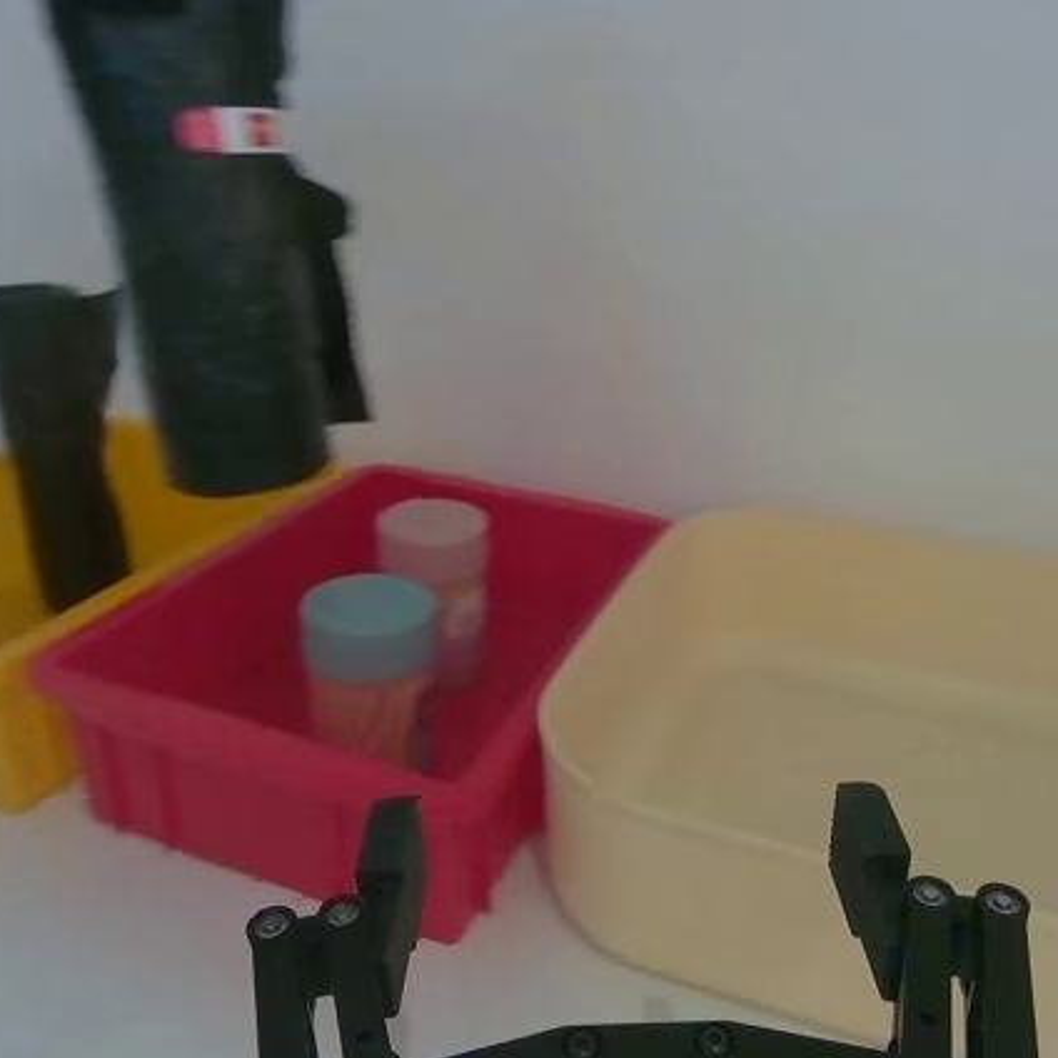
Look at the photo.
Depth to the grey-blue lid, please. Report lengths in m. Measured from the camera, the grey-blue lid is 0.346 m away.
teleop here, will the grey-blue lid fit between the pads at 0.02 m open? True or false? false
